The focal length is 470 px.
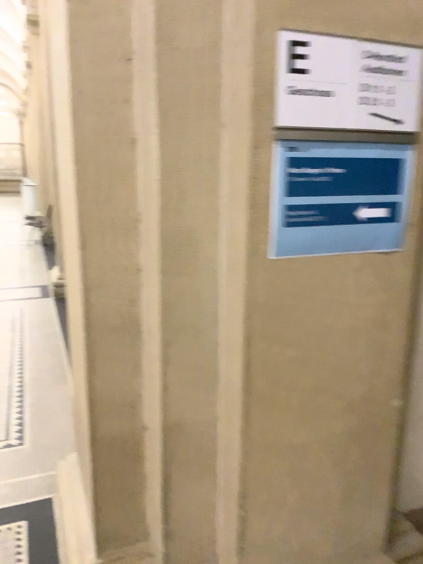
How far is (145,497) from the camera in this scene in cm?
160

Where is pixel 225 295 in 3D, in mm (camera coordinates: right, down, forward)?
(37, 37, 1294)

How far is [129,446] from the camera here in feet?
5.05

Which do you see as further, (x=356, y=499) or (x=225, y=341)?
(x=356, y=499)

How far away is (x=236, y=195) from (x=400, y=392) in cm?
97

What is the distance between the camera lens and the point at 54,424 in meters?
2.88

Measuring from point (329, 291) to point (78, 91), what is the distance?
33.4 inches

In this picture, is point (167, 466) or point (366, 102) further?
point (167, 466)

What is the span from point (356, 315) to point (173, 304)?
506 millimetres

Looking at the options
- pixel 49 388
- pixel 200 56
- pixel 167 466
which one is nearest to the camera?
pixel 200 56

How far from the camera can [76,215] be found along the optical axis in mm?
1322

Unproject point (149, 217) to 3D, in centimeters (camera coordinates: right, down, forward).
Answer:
(-17, -18, 131)

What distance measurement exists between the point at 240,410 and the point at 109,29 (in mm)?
1066

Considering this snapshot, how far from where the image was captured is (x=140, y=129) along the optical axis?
1271 mm

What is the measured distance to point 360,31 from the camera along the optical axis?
3.70 ft

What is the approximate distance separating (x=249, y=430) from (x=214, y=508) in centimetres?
38

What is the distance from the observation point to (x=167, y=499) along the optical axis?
143 cm

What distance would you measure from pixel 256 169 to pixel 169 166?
0.23m

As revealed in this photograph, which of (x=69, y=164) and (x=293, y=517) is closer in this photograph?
(x=69, y=164)

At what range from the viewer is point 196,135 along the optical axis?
121cm

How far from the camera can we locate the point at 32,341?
13.4 feet

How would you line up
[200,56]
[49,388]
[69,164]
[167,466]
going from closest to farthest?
1. [200,56]
2. [69,164]
3. [167,466]
4. [49,388]

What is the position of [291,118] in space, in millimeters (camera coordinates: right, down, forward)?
(188, -384, 1110)
